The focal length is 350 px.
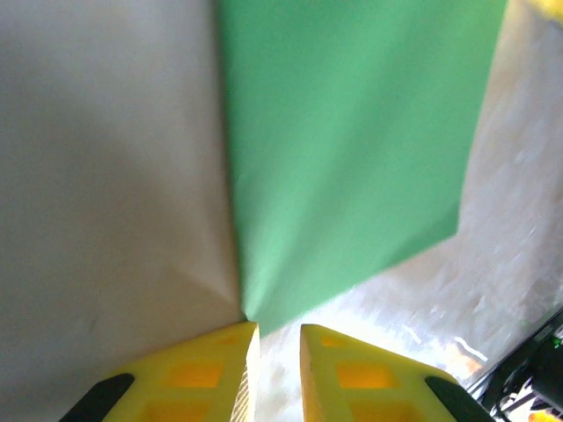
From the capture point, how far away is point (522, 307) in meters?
0.281

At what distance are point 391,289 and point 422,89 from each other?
7.3 centimetres

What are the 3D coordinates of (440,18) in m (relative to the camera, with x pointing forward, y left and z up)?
(0.088, -0.043, 0.050)

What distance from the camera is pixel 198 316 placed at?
0.080 m

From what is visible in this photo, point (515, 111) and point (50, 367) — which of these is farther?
point (515, 111)

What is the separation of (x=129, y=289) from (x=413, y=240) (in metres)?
0.098

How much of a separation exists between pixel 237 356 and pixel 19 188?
4.9 cm

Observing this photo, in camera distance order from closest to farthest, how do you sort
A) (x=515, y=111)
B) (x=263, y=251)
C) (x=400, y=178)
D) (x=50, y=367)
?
(x=50, y=367), (x=263, y=251), (x=400, y=178), (x=515, y=111)

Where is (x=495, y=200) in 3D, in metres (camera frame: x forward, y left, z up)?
(0.158, -0.102, 0.006)

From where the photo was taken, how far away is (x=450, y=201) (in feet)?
0.432

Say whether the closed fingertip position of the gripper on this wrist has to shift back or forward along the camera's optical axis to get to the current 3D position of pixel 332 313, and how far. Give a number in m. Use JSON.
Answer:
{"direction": "forward", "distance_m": 0.020}

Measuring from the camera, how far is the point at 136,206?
2.42 inches

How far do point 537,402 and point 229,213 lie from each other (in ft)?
1.626

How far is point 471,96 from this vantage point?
11.2 cm

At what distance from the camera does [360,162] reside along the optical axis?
9.2 cm

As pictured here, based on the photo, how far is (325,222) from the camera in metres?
0.093

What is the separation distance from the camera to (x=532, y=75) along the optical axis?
131 mm

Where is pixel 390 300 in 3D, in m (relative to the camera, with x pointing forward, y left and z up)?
(0.134, -0.044, -0.034)

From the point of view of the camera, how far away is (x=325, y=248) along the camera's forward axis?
9.8 cm

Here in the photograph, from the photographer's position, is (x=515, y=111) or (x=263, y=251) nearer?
(x=263, y=251)

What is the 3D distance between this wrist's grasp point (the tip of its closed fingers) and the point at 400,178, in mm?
60

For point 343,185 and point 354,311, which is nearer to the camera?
point 343,185

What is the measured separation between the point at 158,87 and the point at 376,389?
0.206ft

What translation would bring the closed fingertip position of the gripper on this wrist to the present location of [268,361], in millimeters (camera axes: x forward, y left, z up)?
(10, 3, -10)

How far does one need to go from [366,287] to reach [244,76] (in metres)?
0.084

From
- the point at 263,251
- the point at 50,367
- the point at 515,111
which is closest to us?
the point at 50,367

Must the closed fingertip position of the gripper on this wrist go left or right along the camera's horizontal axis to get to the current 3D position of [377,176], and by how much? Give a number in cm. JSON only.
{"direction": "right", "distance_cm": 2.8}
